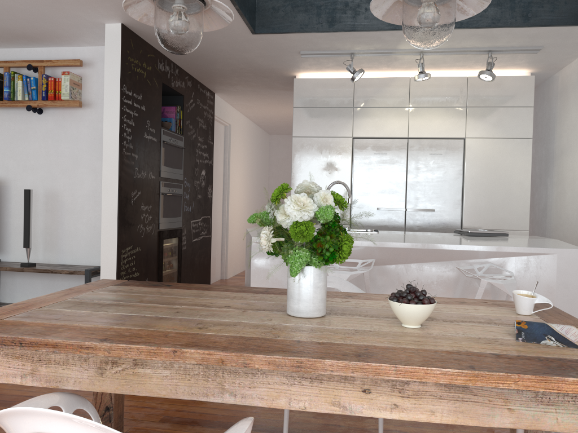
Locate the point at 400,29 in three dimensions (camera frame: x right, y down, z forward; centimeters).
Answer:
(87, -147, 392)

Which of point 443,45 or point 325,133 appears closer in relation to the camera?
point 443,45

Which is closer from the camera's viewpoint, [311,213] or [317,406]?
[317,406]

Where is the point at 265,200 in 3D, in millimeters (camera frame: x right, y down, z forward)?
(-460, -305, 9829)

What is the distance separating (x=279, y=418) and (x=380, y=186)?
10.2 ft

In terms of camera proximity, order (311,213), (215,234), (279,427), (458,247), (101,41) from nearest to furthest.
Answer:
(311,213), (279,427), (458,247), (101,41), (215,234)

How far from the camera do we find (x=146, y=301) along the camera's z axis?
1.79 meters

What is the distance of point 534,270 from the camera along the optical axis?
3160mm

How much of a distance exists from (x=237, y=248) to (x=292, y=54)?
3.81 metres

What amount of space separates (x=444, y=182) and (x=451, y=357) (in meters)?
4.10

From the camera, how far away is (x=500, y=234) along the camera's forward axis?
12.1ft

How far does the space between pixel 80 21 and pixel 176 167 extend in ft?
5.50

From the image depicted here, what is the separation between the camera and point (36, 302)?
5.68ft

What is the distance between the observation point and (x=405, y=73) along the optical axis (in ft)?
17.1

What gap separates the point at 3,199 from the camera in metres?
4.76

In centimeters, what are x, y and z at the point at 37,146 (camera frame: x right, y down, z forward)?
(-236, -65, 470)

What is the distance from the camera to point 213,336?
1345 mm

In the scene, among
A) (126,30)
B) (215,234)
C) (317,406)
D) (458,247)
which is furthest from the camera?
(215,234)

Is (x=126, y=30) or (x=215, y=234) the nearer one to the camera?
(x=126, y=30)

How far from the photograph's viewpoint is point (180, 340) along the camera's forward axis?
4.28 feet

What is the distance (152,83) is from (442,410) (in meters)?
4.10

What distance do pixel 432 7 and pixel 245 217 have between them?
6.84m

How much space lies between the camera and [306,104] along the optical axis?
5275 millimetres
